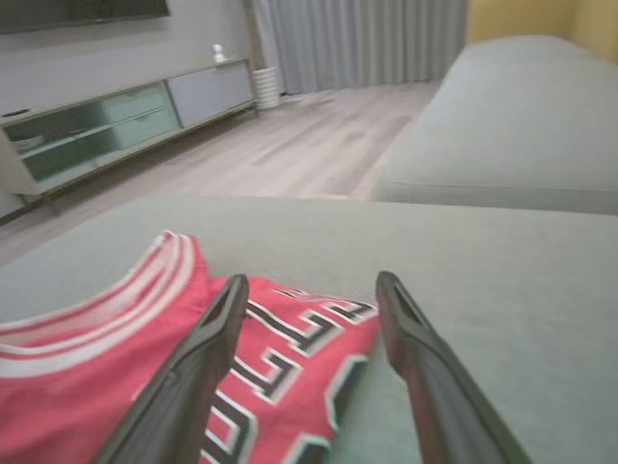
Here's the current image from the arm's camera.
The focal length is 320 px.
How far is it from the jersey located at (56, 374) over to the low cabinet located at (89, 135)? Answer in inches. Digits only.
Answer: 81.8
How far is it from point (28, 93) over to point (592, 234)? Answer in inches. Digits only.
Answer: 97.4
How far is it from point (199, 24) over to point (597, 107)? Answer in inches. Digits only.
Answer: 117.0
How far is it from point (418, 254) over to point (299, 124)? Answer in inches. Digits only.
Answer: 93.7
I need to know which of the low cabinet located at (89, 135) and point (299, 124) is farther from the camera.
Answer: point (299, 124)
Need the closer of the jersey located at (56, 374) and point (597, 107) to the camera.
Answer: jersey located at (56, 374)
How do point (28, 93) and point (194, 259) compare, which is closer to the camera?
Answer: point (194, 259)
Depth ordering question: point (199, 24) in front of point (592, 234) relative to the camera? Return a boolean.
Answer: False
